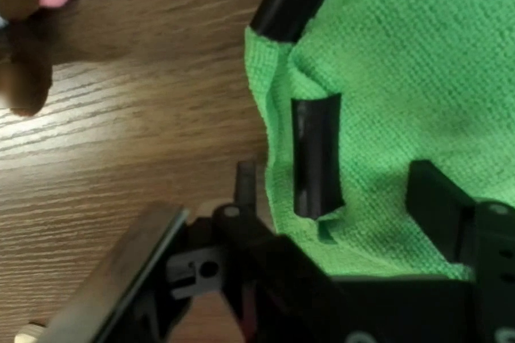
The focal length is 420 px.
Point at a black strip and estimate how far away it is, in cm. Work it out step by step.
Location: (315, 114)
Endpoints: (293, 157), (337, 156)
Apparent size = sqrt((337 - 293)**2 + (157 - 156)**2) = 44 px
True size ~ 1.6 cm
Depth = focal length * true size / apparent size = 420 * 1.6 / 44 = 15.3 cm
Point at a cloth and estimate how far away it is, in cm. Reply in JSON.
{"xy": [465, 40], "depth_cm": 13.6}
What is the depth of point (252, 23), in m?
0.143
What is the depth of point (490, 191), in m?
0.155
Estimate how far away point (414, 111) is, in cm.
14.8
